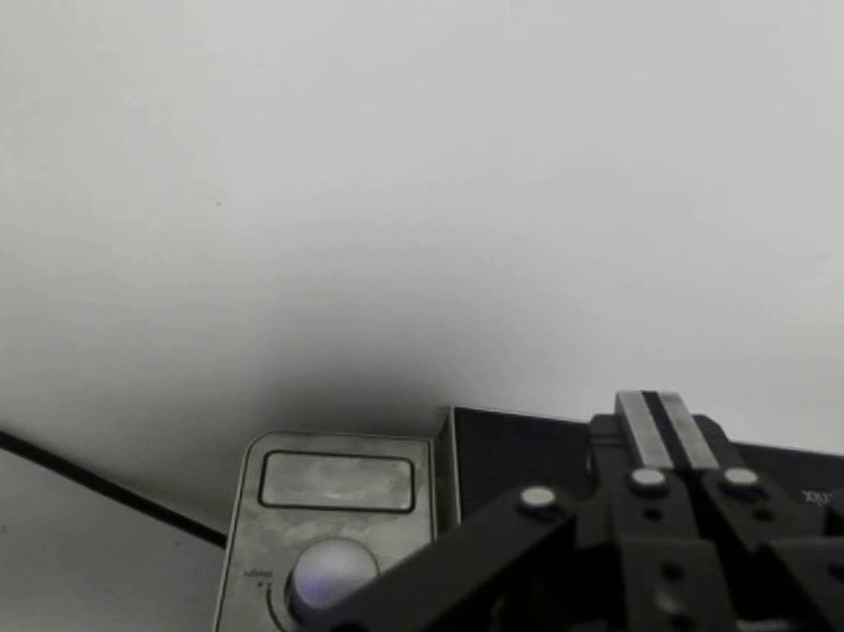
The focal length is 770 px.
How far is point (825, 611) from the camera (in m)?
0.090
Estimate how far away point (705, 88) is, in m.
0.251
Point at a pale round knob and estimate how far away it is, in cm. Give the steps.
Pixel: (336, 567)
Edge pixels: (289, 596), (364, 547)
Span in the image = sqrt((364 - 289)^2 + (596 - 547)^2) = 90 px
Physical span: about 3.0 cm
Depth = focal length * physical span / span in the image = 770 * 3.0 / 90 = 25.7 cm
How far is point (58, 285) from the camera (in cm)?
28.0
